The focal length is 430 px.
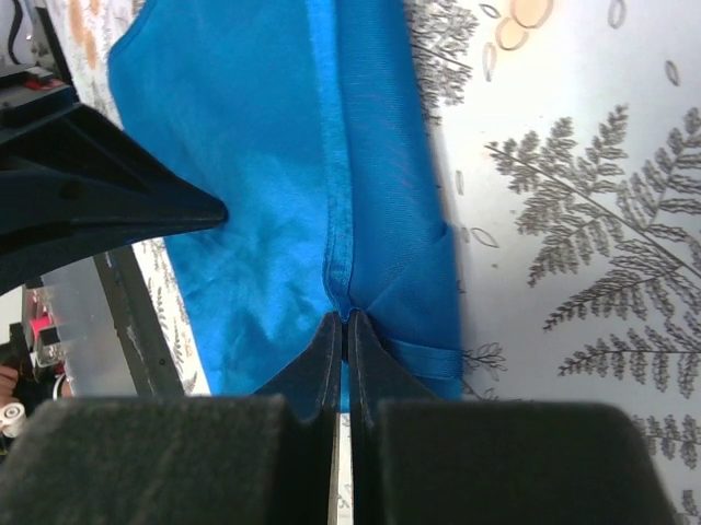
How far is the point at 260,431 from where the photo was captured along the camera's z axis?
0.032 meters

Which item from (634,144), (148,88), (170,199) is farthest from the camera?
(148,88)

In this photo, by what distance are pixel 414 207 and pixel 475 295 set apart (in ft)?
0.109

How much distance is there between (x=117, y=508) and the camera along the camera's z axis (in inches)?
1.13

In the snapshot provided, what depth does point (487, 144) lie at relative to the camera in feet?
0.393

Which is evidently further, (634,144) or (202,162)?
(202,162)

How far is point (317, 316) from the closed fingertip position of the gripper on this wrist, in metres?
0.036

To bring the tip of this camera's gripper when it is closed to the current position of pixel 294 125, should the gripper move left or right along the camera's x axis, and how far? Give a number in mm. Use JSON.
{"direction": "left", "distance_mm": 21}

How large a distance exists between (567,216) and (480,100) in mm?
40

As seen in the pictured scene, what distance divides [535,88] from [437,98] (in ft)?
0.097

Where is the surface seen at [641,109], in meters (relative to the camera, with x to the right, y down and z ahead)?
(0.064, -0.035, 0.093)

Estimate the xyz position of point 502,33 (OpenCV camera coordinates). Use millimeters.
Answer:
(40, -61, 111)

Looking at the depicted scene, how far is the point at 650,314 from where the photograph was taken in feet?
0.325

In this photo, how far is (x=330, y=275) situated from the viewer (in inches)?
6.55

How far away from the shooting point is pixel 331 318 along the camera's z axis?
0.135 m

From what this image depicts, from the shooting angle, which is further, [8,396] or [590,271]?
[8,396]

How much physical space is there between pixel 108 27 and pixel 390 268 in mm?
303

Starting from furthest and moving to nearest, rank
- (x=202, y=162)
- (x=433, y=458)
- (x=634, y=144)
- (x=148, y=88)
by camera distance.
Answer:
1. (x=148, y=88)
2. (x=202, y=162)
3. (x=634, y=144)
4. (x=433, y=458)

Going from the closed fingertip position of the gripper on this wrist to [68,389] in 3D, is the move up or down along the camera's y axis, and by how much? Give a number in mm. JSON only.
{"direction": "down", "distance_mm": 213}

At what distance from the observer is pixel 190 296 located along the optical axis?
0.882 ft

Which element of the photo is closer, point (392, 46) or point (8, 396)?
point (392, 46)

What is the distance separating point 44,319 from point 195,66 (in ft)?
2.629

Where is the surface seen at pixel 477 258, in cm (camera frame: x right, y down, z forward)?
(3.8, -0.3, 12.9)

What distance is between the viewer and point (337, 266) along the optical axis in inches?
6.43

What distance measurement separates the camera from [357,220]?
0.152 m

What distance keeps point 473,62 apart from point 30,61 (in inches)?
21.52

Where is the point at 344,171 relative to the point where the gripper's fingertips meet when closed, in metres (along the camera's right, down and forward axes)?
(-0.001, -0.053, 0.003)
